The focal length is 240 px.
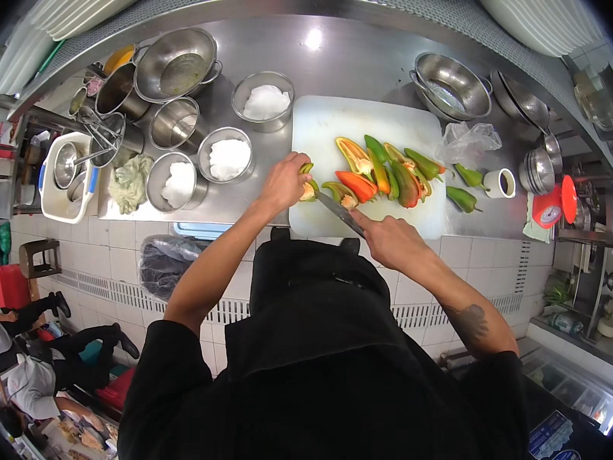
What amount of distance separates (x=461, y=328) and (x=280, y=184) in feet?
1.24

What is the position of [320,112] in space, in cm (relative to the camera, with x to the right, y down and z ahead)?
(3.3, -27.9, 51.6)

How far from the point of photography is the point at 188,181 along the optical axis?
0.52m

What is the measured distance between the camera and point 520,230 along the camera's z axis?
57.1 cm

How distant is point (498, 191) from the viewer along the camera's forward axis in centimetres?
50.4

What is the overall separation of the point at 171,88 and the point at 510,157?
1.07m

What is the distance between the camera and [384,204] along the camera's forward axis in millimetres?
543

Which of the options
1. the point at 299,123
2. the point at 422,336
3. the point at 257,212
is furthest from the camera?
the point at 422,336

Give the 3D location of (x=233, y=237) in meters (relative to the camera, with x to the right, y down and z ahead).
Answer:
(-0.115, 0.011, 0.361)

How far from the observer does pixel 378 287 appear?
0.46 metres

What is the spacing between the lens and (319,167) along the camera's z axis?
1.700 ft

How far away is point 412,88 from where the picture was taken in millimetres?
545

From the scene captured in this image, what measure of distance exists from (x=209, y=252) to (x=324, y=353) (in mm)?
244

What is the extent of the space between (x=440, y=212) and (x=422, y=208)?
0.06 m

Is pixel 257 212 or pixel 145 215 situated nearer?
pixel 257 212

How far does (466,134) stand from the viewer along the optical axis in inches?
14.83

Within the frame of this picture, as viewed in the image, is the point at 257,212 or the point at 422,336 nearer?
the point at 257,212

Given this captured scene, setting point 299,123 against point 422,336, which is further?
point 422,336

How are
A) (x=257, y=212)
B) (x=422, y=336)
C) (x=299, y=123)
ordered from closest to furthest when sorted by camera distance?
(x=257, y=212) → (x=299, y=123) → (x=422, y=336)

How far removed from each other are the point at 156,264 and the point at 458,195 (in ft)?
3.88

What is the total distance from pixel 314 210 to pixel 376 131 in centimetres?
24.7

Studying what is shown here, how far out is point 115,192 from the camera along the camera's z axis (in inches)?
20.21

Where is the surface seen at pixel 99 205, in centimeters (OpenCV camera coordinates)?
(-65.3, -8.2, 53.4)
